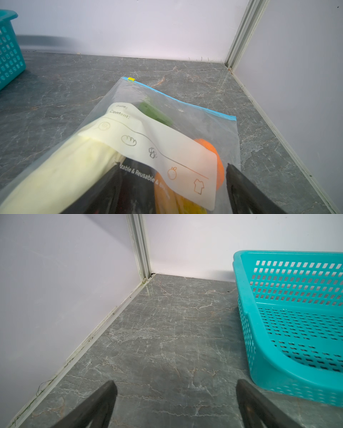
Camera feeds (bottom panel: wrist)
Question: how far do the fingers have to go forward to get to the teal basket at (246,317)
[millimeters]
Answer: Roughly 55 mm.

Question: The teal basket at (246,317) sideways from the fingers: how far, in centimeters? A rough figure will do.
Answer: Right by 8 cm.

